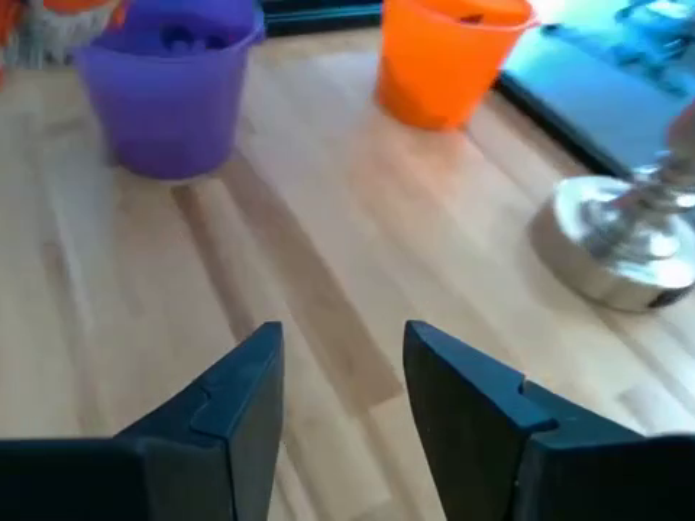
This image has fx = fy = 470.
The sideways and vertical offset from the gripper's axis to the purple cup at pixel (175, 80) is 10.2 cm to the left and 5.9 cm up.
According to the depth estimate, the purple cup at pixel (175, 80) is 32.2 cm from the camera.
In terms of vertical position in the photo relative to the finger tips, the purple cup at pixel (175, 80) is further up.
